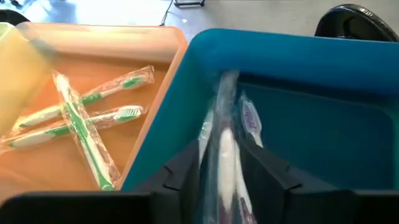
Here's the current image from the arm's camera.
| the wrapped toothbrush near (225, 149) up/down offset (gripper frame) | down 1.2 in |
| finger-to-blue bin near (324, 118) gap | 4.7 in |
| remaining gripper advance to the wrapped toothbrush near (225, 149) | 1.9 in |
